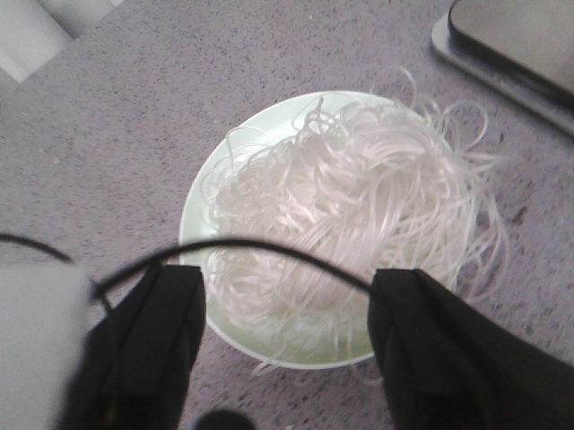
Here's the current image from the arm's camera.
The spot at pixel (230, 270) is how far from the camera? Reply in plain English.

Estimated at 9.8 in.

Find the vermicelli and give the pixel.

(359, 206)

